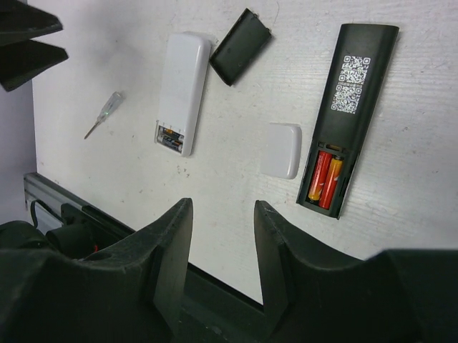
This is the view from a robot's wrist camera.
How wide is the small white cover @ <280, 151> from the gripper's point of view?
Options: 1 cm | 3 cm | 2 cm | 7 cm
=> 3 cm
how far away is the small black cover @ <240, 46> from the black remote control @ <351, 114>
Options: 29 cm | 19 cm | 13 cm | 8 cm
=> 13 cm
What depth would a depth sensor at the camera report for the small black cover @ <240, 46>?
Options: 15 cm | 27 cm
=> 27 cm
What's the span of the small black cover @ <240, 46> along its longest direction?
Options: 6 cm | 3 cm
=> 6 cm
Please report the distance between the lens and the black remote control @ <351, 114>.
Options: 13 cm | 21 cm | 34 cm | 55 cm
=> 21 cm
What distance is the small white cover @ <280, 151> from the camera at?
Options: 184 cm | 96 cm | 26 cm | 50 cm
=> 26 cm
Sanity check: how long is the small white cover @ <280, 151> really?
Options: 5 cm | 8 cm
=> 5 cm
